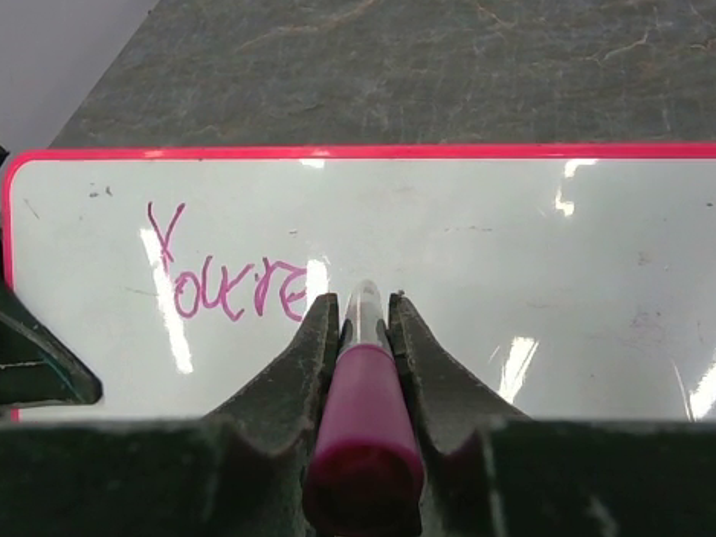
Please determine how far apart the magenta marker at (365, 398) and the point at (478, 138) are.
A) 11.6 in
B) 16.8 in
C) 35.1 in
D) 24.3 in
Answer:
B) 16.8 in
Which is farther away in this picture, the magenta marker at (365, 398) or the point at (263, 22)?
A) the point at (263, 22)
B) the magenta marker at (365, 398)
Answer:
A) the point at (263, 22)
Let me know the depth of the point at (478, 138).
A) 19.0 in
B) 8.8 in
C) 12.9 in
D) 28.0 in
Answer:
A) 19.0 in
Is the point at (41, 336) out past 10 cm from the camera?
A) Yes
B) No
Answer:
A) Yes
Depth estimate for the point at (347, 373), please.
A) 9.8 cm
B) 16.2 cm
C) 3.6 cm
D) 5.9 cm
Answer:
A) 9.8 cm
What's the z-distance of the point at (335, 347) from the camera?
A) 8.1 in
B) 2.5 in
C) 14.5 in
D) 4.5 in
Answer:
D) 4.5 in
